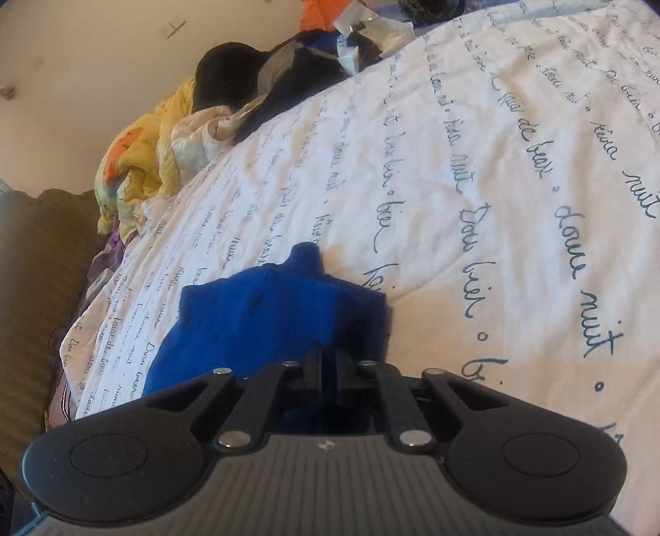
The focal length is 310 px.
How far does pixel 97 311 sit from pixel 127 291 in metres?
0.180

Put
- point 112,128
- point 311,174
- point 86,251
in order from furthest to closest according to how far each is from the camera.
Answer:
point 112,128 > point 86,251 > point 311,174

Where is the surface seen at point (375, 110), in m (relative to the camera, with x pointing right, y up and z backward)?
(0.060, 0.210, -0.345)

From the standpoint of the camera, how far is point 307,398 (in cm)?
9.0

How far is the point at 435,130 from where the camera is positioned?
0.258 m

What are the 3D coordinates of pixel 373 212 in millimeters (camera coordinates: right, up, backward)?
(37, 53, -246)

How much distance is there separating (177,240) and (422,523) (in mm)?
571

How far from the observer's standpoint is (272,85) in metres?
0.762

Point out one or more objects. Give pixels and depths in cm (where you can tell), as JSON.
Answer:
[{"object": "blue cloth", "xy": [285, 313]}, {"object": "yellow patterned blanket", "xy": [140, 157], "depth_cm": 77.1}]

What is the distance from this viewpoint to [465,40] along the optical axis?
33.5cm

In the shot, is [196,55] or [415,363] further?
[196,55]

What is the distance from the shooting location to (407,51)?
42.2cm

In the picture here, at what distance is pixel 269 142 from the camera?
19.86 inches

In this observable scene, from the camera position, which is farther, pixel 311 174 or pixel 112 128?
pixel 112 128

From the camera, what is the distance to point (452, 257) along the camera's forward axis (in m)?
0.180

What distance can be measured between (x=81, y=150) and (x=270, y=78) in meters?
1.901

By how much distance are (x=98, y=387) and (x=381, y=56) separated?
85.8 centimetres

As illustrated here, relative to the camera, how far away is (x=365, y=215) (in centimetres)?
24.9
